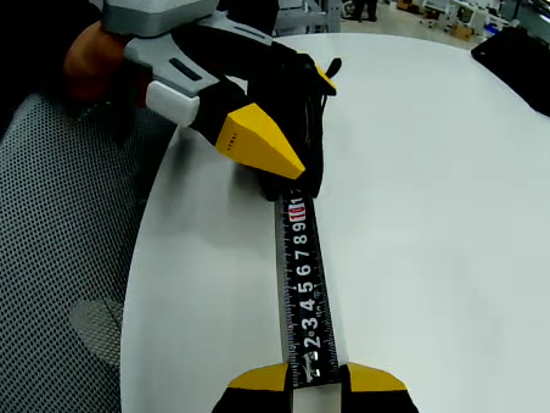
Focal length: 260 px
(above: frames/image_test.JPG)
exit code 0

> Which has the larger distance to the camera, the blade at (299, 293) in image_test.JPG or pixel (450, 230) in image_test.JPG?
Pixel (450, 230) in image_test.JPG.
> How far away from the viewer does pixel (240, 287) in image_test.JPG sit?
~15cm.
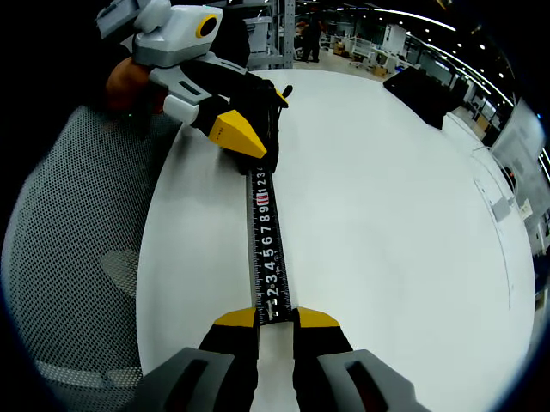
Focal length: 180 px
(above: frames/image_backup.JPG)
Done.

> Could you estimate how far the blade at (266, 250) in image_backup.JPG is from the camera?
~13cm.
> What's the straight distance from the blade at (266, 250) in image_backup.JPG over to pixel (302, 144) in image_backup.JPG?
~14cm.
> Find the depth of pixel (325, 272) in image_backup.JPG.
~14cm.
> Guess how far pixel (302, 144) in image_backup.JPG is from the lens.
~20cm.
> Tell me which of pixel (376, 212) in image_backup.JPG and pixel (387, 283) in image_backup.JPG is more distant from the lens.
Pixel (376, 212) in image_backup.JPG.
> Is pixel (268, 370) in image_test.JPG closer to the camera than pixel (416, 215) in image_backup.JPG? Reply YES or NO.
YES.
